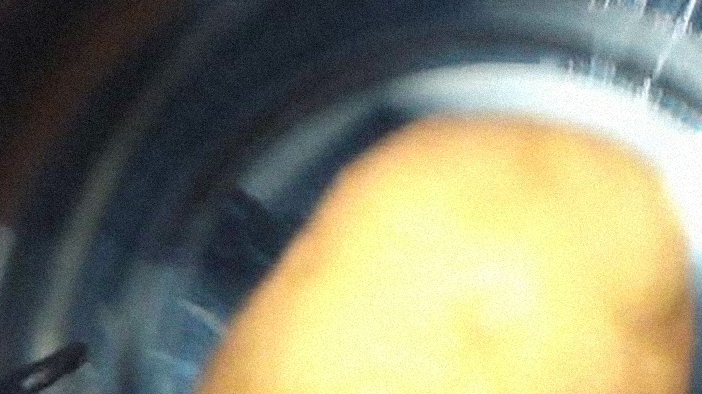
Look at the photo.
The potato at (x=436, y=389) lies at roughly 9.6 centimetres from the camera.
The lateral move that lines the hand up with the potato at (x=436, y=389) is 0.3 centimetres to the right.
